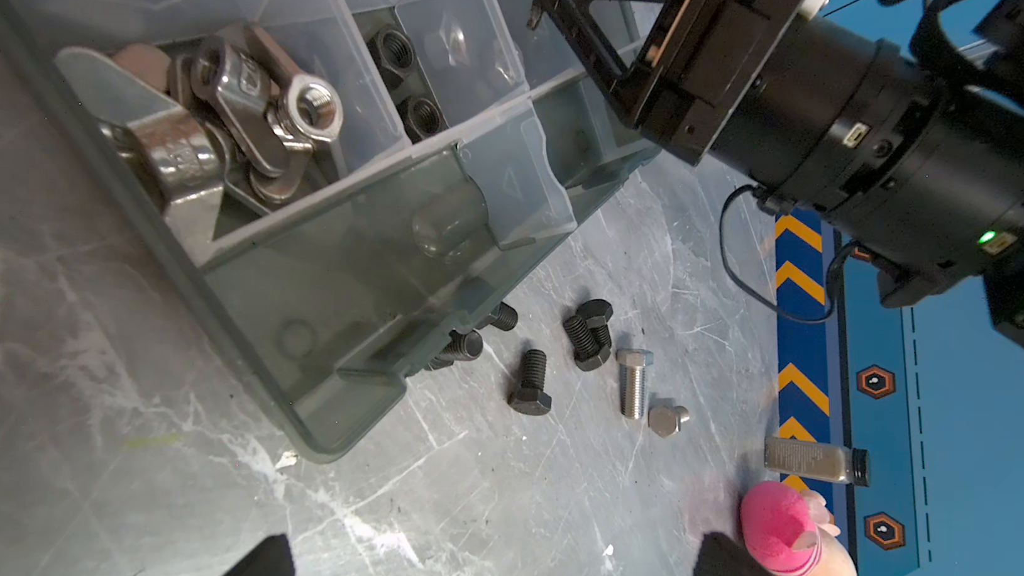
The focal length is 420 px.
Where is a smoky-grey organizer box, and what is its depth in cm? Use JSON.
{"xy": [329, 292], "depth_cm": 17.8}
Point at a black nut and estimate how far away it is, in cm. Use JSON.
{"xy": [392, 51], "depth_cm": 19.7}
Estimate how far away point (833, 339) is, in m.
0.665
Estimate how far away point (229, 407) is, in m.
0.154
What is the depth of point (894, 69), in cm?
14.9
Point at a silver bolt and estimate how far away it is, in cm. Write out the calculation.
Location: (635, 360)
Endpoints: (634, 349), (634, 419)
Span in the image = 419 - 349 = 70 px
Real span ~ 5.2 cm
Distance = focal length * real span / span in the image = 420 * 5.2 / 70 = 31.2 cm
